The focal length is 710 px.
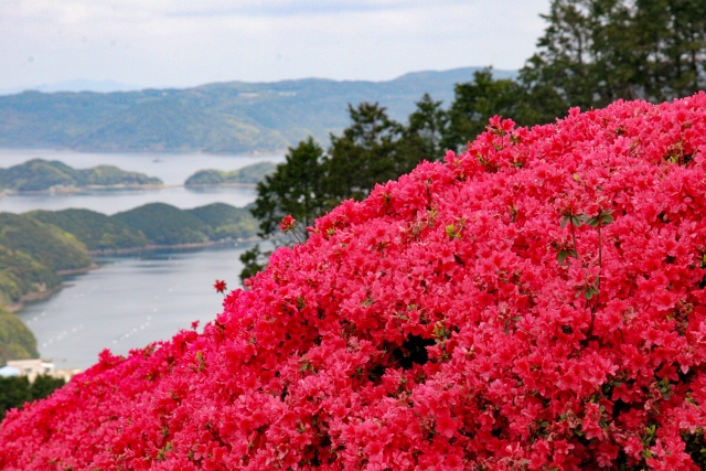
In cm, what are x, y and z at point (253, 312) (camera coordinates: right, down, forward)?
(-51, 40, 365)

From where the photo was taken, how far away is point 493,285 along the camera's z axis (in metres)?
3.03

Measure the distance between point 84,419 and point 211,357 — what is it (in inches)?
73.7

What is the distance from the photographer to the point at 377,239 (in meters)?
3.60

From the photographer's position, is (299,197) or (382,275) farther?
(299,197)

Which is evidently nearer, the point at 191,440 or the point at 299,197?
the point at 191,440

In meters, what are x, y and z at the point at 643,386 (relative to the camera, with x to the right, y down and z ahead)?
(1.07, 0.56, 2.60)

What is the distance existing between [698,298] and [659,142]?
112 cm

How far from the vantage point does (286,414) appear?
293 cm

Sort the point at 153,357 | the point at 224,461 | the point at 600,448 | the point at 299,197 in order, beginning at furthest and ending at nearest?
the point at 299,197 → the point at 153,357 → the point at 224,461 → the point at 600,448

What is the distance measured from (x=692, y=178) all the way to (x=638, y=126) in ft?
2.95

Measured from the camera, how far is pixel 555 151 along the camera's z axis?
4051 millimetres

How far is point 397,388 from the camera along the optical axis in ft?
9.84

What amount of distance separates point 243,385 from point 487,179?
1.73 meters

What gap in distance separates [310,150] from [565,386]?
28403 millimetres

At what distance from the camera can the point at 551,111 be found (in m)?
32.4

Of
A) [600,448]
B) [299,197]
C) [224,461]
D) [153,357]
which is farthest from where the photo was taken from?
[299,197]

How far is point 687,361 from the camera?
2512 millimetres

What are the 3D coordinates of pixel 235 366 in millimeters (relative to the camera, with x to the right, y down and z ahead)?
(-580, 648, 3492)

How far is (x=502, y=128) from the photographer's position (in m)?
4.41

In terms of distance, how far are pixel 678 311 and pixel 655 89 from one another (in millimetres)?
29519

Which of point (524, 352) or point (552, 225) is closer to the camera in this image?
point (524, 352)

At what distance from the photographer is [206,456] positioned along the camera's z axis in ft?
10.6
